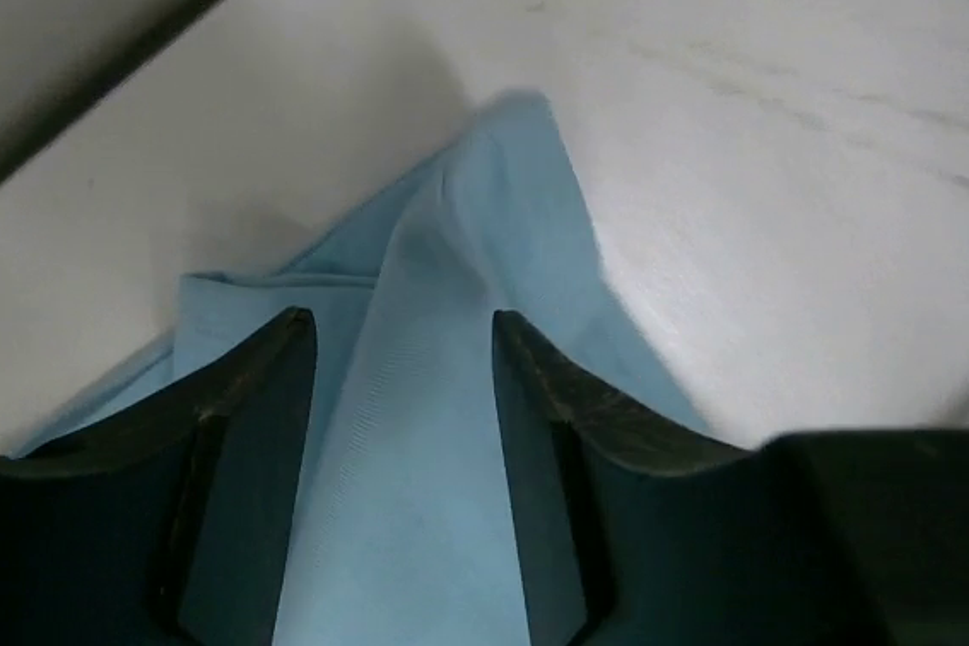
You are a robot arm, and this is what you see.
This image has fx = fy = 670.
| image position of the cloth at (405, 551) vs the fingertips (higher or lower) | lower |
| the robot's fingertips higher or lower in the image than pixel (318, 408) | higher |
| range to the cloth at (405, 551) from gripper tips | 6.1 in |
